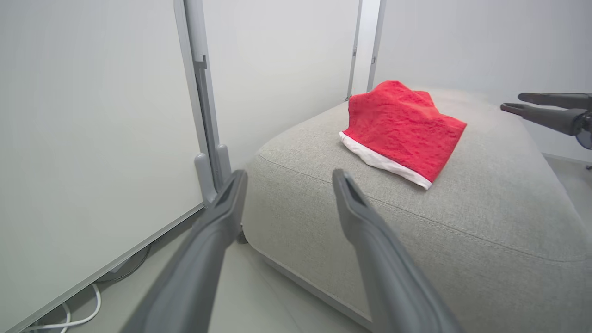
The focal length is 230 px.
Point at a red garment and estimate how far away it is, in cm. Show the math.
Pixel: (399, 125)
Endpoints: (352, 96), (453, 150)
Size in pixels = √((453 - 352)² + (150 - 96)²) = 115 px
Actual size ≈ 17.9 cm
Depth = focal length · actual size / size in pixels = 230 · 17.9 / 115 = 35.8 cm
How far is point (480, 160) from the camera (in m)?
0.368
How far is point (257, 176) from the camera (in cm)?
44.8
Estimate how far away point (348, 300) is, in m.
0.391
